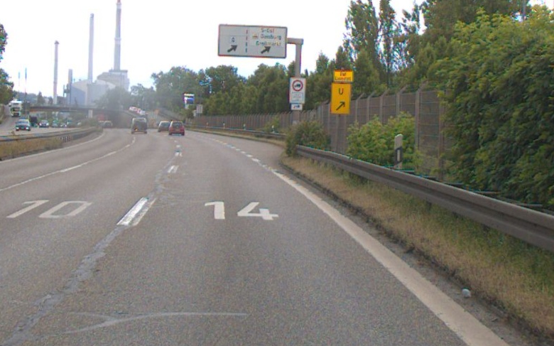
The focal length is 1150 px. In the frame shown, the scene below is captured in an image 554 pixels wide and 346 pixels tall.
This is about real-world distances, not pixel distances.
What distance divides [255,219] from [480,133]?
12.0 ft

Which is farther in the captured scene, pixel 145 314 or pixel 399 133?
pixel 399 133

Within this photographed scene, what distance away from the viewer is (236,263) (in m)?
12.5

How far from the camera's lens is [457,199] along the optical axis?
14280mm

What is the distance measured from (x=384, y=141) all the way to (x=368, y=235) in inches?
313

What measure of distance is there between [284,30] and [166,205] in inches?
2167

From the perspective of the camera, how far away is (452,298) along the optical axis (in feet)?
33.5

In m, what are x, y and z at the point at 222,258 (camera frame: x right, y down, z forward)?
(-0.61, 0.92, 12.94)

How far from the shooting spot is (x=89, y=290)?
10.5 meters

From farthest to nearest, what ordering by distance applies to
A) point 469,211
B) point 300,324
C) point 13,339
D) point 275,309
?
1. point 469,211
2. point 275,309
3. point 300,324
4. point 13,339

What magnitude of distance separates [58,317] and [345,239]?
260 inches

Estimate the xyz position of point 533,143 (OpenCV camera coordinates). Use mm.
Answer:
(3114, -337, 13970)

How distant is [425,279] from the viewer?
1133 centimetres

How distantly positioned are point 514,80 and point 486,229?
2014 mm

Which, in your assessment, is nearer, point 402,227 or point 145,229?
point 402,227

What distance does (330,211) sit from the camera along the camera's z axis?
19.8 metres

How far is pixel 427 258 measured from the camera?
12.8 m

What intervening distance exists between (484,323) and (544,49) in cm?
566

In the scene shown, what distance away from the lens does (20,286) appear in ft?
35.3

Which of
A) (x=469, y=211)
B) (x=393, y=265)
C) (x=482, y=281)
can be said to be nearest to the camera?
(x=482, y=281)

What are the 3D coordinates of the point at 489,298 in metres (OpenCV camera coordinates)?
(1.81, 1.02, 9.85)

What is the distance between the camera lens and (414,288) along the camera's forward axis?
10.7 m

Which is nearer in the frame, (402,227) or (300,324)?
(300,324)
